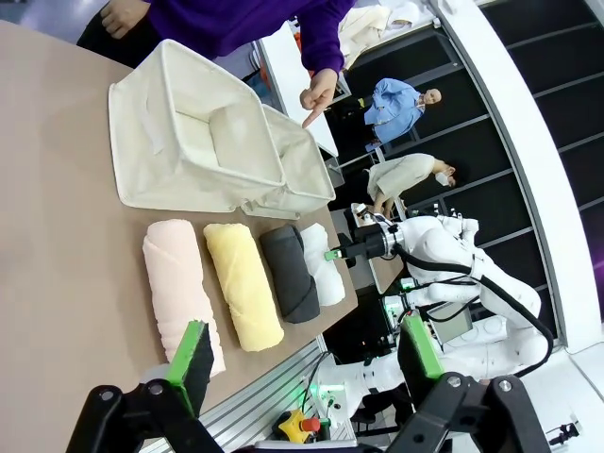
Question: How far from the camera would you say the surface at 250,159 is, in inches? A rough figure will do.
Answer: Its depth is about 26 inches.

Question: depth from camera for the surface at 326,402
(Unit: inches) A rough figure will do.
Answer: Close to 38 inches.

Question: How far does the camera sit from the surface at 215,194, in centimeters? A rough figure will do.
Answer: I'd say 55 centimeters.

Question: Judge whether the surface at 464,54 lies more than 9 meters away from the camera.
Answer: no

